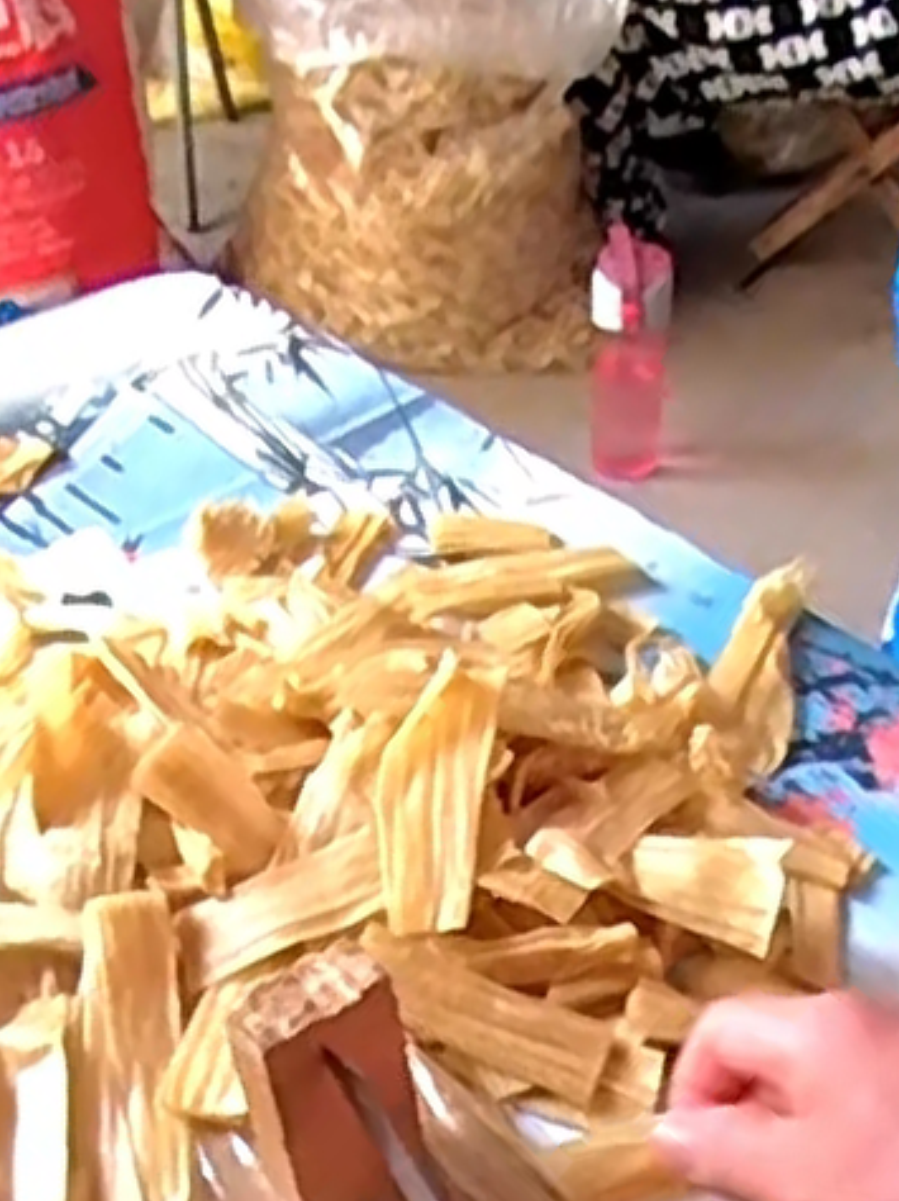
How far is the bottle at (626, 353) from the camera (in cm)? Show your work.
Endpoints: (630, 230), (627, 482)
Real size: about 23.7 cm
Size in the image = sqrt((630 - 627)^2 + (482 - 230)^2) = 252 px
Focal length: about 1580 px
Distance from the camera = focal length * real size / size in the image = 1580 * 23.7 / 252 = 148.6 cm
